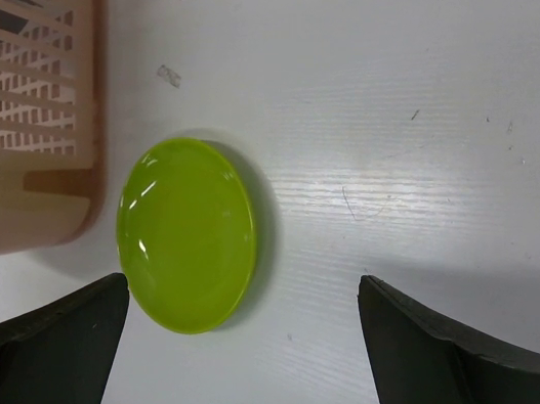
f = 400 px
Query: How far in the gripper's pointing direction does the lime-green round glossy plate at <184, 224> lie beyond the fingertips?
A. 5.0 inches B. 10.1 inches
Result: A
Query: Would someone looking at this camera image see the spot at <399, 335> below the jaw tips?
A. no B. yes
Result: B
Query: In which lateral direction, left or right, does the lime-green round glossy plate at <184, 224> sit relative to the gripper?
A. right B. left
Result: B
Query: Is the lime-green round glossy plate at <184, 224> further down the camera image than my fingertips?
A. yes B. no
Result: B
